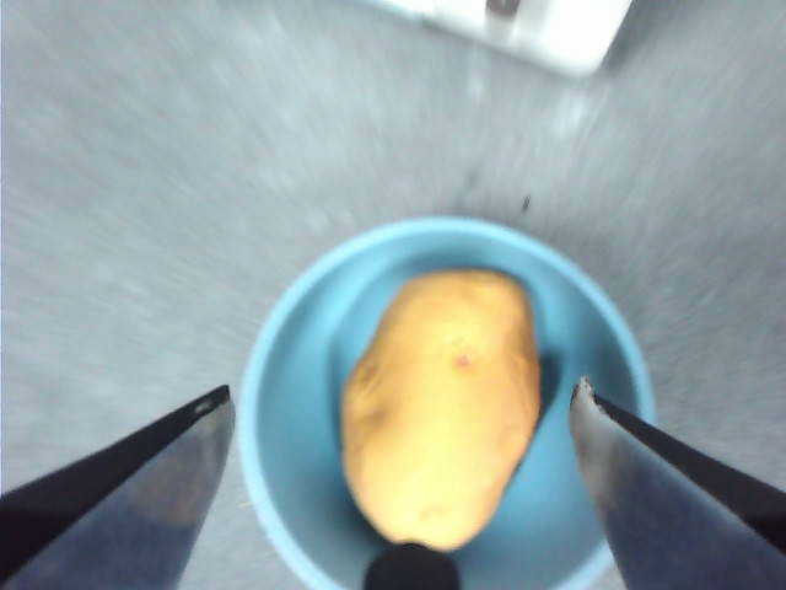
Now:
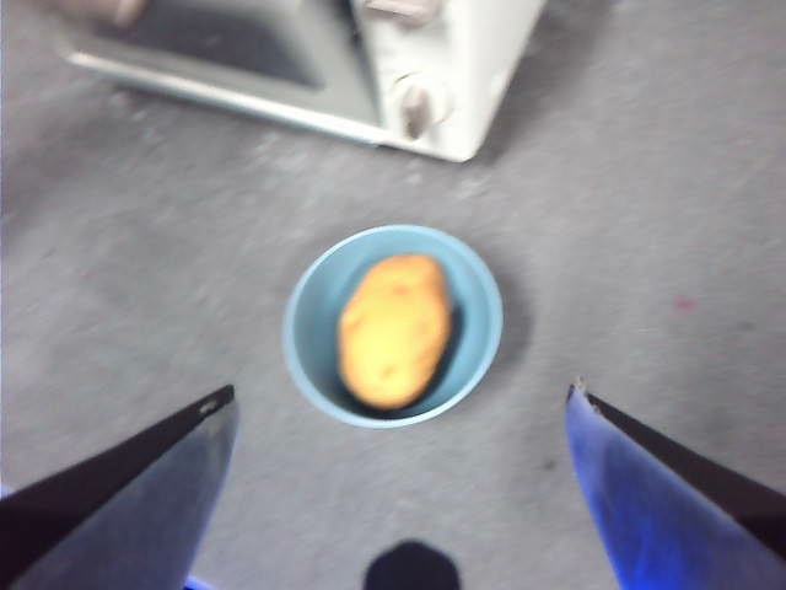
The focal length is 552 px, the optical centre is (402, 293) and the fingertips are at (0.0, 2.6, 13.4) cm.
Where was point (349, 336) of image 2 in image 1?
[362, 435]
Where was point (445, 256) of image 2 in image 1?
[528, 270]
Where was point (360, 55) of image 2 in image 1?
out of view
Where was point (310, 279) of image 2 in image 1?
[286, 317]
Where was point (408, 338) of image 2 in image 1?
[475, 459]
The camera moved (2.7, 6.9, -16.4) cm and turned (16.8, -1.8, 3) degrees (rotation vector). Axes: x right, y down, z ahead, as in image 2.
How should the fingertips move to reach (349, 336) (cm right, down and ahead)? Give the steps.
Match in image 1: (362, 435)
Lens distortion: small
With the camera's turn undone = (362, 435) rotated by (-16.8, 1.8, -3) degrees = (388, 629)
Disparity in y = 629 - 336 = 293 px
Pixels from centre = 629 - 293 = 336 px
Depth = (focal length × move down - pixels from centre × move ahead) / disparity = (552 × 6.9 - 336 × (-16.4)) / 293 = (3808.8 - (-5510.4)) / 293 = 9319.2 / 293 = 31.8 cm
Right of the camera = (x - centre x) × depth / focal length = (349 - 402) × 31.8 / 552 = -3.1 cm
Down from the camera = (y - centre y) × depth / focal length = (336 - 293) × 31.8 / 552 = 2.5 cm
Offset = (right, down, depth) - fingertips = (-3.1, 2.5, 31.8) - (0.0, 2.6, 13.4) = (-3.1, -0.1, 18.4) cm
If I closed now, would that point be between the fingertips? no
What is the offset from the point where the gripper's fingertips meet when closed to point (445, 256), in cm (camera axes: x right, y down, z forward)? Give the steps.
Match in image 1: (528, 270)
Lens distortion: small
With the camera's turn undone = (528, 270) rotated by (-16.8, 1.8, -3) degrees = (553, 428)
Disparity in y = 428 - 256 = 172 px
Pixels from centre = 428 - 293 = 135 px
Depth = (focal length × move down - pixels from centre × move ahead) / disparity = (552 × 6.9 - 135 × (-16.4)) / 172 = (3808.8 - (-2214)) / 172 = 6022.8 / 172 = 35.0 cm
Right of the camera = (x - centre x) × depth / focal length = (445 - 402) × 35.0 / 552 = 2.7 cm
Down from the camera = (y - centre y) × depth / focal length = (256 - 293) × 35.0 / 552 = -2.3 cm
Offset = (right, down, depth) - fingertips = (2.7, -2.3, 35.0) - (0.0, 2.6, 13.4) = (2.7, -4.9, 21.6) cm
If I closed now, would that point be between the fingertips? no
